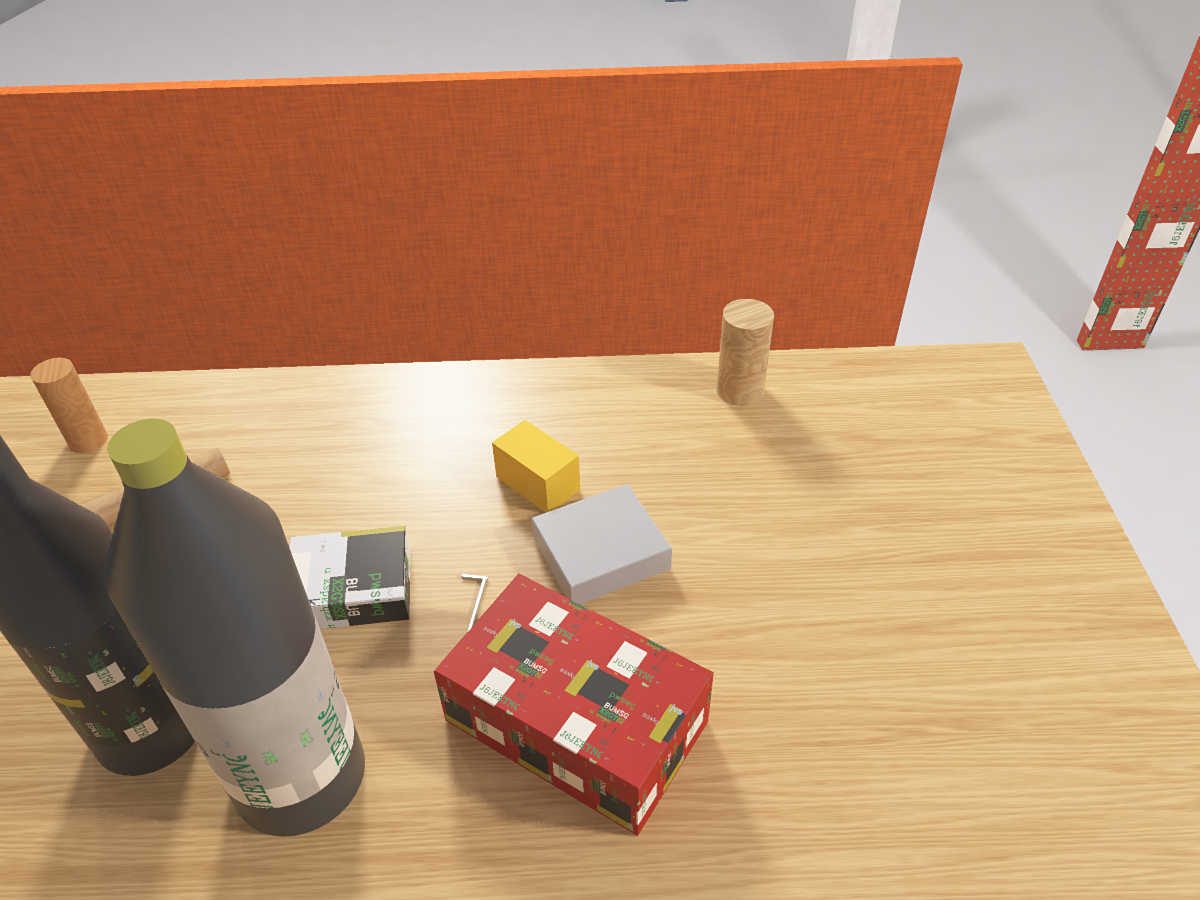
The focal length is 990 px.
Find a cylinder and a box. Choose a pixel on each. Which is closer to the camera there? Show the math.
Cylinder: at (69, 405), depth ≈ 85.7 cm
Box: at (601, 544), depth ≈ 77.3 cm
Depths: 77.3 < 85.7
Answer: box
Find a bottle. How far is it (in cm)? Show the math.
Position in the image: (230, 634)
Edges: (152, 668), (300, 580)
Size in the image = √((300 − 152)² + (668 − 580)²) = 172 px
True size ≈ 8.5 cm
Depth = focal length × true size ÷ size in the image = 990 × 8.5 ÷ 172 = 48.9 cm
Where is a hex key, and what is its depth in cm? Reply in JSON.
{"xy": [478, 597], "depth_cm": 76.7}
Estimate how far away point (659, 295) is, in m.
1.351
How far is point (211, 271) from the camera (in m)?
1.300
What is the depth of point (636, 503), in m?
0.803
